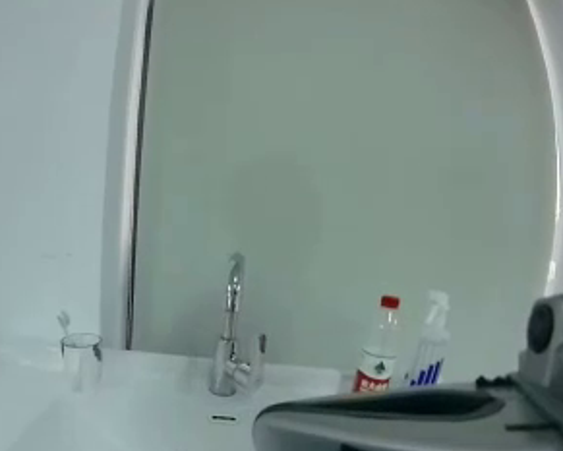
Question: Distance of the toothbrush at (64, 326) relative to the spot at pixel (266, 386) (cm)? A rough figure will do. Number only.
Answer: 44

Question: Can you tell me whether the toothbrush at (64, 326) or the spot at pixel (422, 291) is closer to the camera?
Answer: toothbrush at (64, 326)

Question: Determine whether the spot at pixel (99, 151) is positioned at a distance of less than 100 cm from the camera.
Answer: Yes.

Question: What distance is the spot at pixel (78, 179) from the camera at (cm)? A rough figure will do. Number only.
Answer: 50

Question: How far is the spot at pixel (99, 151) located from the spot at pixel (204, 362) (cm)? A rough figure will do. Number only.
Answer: 48

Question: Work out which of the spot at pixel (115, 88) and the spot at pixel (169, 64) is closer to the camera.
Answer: spot at pixel (115, 88)

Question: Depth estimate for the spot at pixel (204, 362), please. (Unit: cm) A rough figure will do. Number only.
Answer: 52

